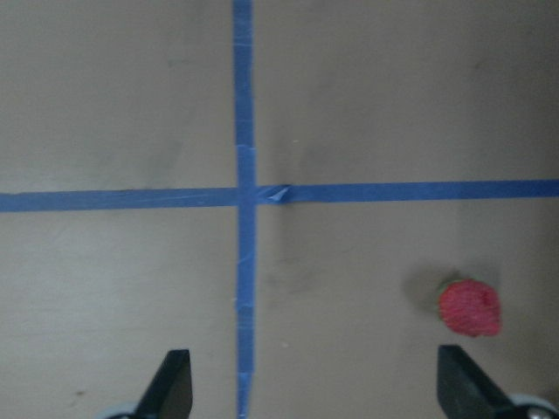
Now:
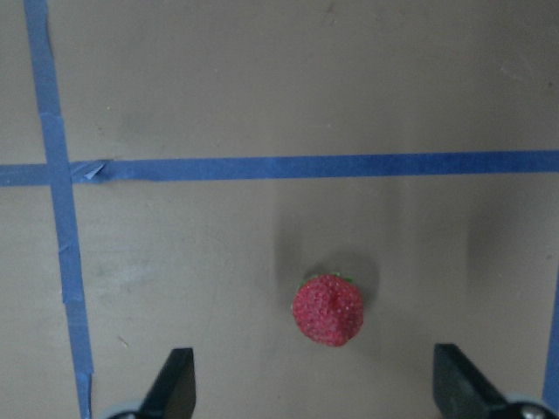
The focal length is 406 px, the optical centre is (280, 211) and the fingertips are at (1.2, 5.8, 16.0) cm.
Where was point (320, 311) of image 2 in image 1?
[475, 308]
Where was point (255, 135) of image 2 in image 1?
[411, 165]
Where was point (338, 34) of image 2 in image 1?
[483, 84]
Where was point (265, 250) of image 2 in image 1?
[411, 259]
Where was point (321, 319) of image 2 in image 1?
[477, 314]
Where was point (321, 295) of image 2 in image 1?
[474, 295]
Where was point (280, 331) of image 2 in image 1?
[419, 327]
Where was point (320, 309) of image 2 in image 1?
[474, 306]
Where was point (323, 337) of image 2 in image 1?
[480, 329]
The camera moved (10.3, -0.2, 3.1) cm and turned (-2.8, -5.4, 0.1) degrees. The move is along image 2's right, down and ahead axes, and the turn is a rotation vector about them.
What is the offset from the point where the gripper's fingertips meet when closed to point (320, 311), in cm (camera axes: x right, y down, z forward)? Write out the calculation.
Match in image 1: (475, 308)
Lens distortion: small
Without the rotation = (475, 308) rotated by (2.8, 5.4, -0.1) degrees = (522, 291)
Parallax in x = 522 − 320 = 202 px
Pixels from centre = 522 − 280 = 242 px
Depth = (focal length × move right − pixels from centre × move ahead) / parallax = (406 × 10.3 − 242 × 3.1) / 202 = (4181.8 − 750.2) / 202 = 3431.6 / 202 = 17.0 cm
Right of the camera = (x − centre x) × depth / focal length = (320 − 280) × 17.0 / 406 = 1.7 cm
Down from the camera = (y − centre y) × depth / focal length = (311 − 211) × 17.0 / 406 = 4.2 cm
Offset = (right, down, depth) − fingertips = (1.7, 4.2, 17.0) − (1.2, 5.8, 16.0) = (0.5, -1.6, 1.0) cm
Between the fingers? maybe
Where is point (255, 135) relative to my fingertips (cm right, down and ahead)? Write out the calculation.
Match in image 1: (411, 165)
Lens distortion: small
Without the rotation = (411, 165) rotated by (2.8, 5.4, -0.1) degrees = (456, 142)
Parallax in x = 456 − 255 = 201 px
Pixels from centre = 456 − 280 = 176 px
Depth = (focal length × move right − pixels from centre × move ahead) / parallax = (406 × 10.3 − 176 × 3.1) / 201 = (4181.8 − 545.6) / 201 = 3636.2 / 201 = 18.1 cm
Right of the camera = (x − centre x) × depth / focal length = (255 − 280) × 18.1 / 406 = -1.1 cm
Down from the camera = (y − centre y) × depth / focal length = (135 − 211) × 18.1 / 406 = -3.4 cm
Offset = (right, down, depth) − fingertips = (-1.1, -3.4, 18.1) − (1.2, 5.8, 16.0) = (-2.3, -9.2, 2.1) cm
Between the fingers? no
